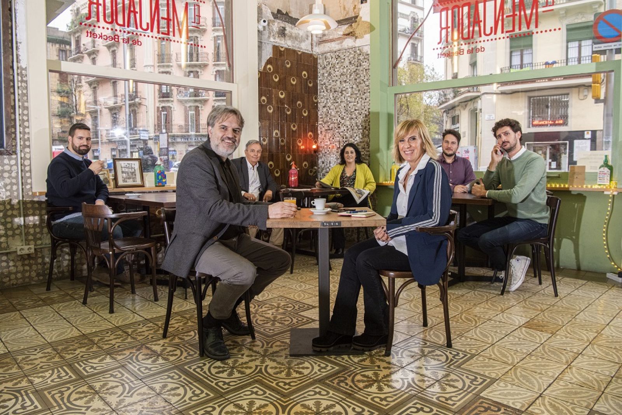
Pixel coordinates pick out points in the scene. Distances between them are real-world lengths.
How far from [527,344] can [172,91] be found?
4674 mm

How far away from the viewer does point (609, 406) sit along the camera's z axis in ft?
7.30

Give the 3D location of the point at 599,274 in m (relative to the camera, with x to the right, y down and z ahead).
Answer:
(2.90, 0.68, 4.84)

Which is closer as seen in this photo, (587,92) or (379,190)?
(587,92)

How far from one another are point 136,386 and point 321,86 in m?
5.44

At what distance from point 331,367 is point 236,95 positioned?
4.40 metres

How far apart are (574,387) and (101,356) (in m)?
2.60

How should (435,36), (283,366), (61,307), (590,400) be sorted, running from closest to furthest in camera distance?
(590,400), (283,366), (61,307), (435,36)

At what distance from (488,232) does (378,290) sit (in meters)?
1.89

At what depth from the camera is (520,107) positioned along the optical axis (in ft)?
17.8

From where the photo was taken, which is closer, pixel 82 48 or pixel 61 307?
pixel 61 307

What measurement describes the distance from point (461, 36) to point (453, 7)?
0.38 meters

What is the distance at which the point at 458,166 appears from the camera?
209 inches

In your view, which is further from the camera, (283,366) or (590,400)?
(283,366)

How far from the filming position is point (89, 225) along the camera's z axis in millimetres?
3773

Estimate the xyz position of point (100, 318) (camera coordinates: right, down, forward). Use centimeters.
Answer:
(-156, 83, 357)

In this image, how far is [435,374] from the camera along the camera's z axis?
258 centimetres

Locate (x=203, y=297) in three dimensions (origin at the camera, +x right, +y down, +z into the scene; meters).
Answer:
(-0.64, 0.53, 2.86)

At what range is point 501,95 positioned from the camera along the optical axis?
5531mm

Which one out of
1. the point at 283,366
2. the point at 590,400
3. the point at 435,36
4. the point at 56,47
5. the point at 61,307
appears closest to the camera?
the point at 590,400

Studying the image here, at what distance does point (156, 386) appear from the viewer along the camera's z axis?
2.46m

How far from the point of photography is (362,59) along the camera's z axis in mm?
6512

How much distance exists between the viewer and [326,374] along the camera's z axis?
2580 millimetres
